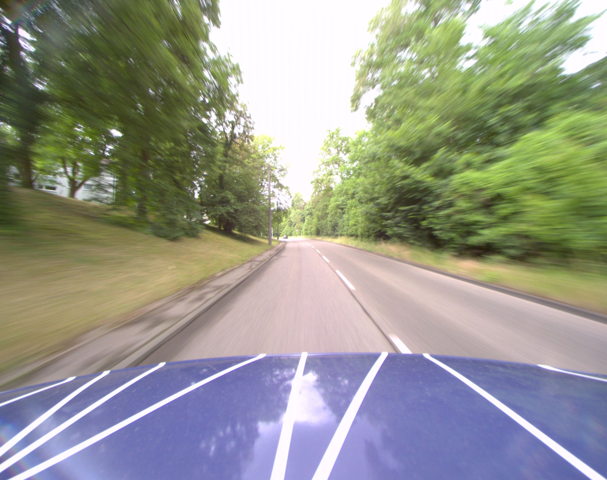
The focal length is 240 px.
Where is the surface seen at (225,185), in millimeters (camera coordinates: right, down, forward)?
(-7376, -5205, 22417)

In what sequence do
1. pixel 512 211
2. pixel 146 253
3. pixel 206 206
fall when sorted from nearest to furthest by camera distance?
pixel 512 211, pixel 146 253, pixel 206 206

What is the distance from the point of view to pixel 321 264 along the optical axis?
12.4m

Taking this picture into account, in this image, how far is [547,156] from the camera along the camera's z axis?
22.3 ft

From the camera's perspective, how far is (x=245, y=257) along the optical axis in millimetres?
14115

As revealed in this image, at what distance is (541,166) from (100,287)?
1198 cm

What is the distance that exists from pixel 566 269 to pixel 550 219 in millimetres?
1521

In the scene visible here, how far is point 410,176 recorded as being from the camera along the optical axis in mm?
9623

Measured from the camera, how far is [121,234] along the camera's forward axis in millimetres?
9274

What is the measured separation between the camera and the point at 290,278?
29.1ft

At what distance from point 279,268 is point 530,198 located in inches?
377

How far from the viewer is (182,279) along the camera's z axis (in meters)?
7.38

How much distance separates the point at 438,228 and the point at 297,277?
19.4 feet

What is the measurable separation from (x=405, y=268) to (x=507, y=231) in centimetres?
375

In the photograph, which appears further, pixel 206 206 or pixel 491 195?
pixel 206 206

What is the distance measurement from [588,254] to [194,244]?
14.2 metres

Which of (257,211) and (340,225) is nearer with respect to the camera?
(257,211)

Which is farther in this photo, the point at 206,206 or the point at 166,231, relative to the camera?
the point at 206,206

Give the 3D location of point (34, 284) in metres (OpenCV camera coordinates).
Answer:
(-5.20, 0.86, 4.65)

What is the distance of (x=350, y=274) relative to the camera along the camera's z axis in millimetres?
9222

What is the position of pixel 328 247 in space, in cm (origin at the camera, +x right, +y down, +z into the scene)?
(270, 74, 2586)

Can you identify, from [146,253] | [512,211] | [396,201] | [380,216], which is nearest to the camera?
[512,211]

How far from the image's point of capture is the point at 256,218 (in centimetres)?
2173
